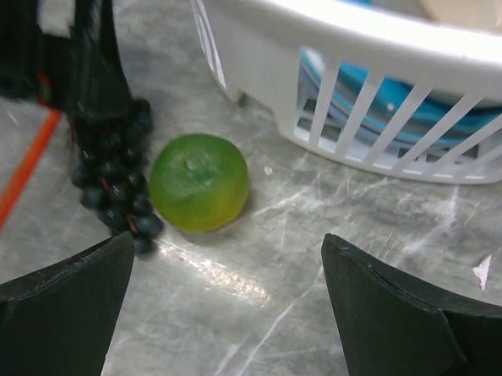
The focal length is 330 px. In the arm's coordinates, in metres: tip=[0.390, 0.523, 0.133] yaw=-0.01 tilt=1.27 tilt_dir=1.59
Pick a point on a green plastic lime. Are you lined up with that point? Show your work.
Green plastic lime: at (199, 182)
Where the gripper would land, going straight down: (247, 282)
Offset right in the image ~ -0.027 m
Offset up in the image ~ 0.058 m
Image right, in the arm's axes = (cos(yaw), sin(yaw)) = (cos(-0.01), sin(-0.01)) = (1.000, -0.010)
Image up, in the arm's axes = (-sin(yaw), cos(yaw)) = (0.010, 1.000)
Move = offset right * image right + offset up * image up = -0.027 * (1.000, -0.010) + 0.058 * (0.010, 1.000) = (-0.026, 0.058) m
Goal = tip + move = (0.390, 0.523) + (-0.026, 0.058) = (0.364, 0.581) m
Length of the move = sqrt((-0.026)**2 + 0.058**2) = 0.064 m
Lined up (within 0.02 m)? 0.064 >= 0.02, so no
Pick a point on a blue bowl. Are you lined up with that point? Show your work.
Blue bowl: at (390, 93)
Where the gripper would land, going straight down: (247, 282)
Offset right in the image ~ 0.095 m
Offset up in the image ~ 0.095 m
Image right, in the arm's axes = (cos(yaw), sin(yaw)) = (cos(-0.01), sin(-0.01)) = (1.000, -0.010)
Image up, in the arm's axes = (-sin(yaw), cos(yaw)) = (0.010, 1.000)
Move = offset right * image right + offset up * image up = 0.095 * (1.000, -0.010) + 0.095 * (0.010, 1.000) = (0.096, 0.094) m
Goal = tip + move = (0.390, 0.523) + (0.096, 0.094) = (0.486, 0.617) m
Length of the move = sqrt(0.096**2 + 0.094**2) = 0.134 m
Lined up (within 0.02 m)? 0.134 >= 0.02, so no
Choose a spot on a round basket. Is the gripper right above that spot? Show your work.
Round basket: at (358, 38)
Where the gripper would land, going straight down: (247, 282)
Offset right in the image ~ 0.058 m
Offset up in the image ~ 0.069 m
Image right, in the arm's axes = (cos(yaw), sin(yaw)) = (cos(-0.01), sin(-0.01)) = (1.000, -0.010)
Image up, in the arm's axes = (-sin(yaw), cos(yaw)) = (0.010, 1.000)
Move = offset right * image right + offset up * image up = 0.058 * (1.000, -0.010) + 0.069 * (0.010, 1.000) = (0.059, 0.068) m
Goal = tip + move = (0.390, 0.523) + (0.059, 0.068) = (0.449, 0.591) m
Length of the move = sqrt(0.059**2 + 0.068**2) = 0.090 m
Lined up (within 0.02 m)? 0.090 >= 0.02, so no
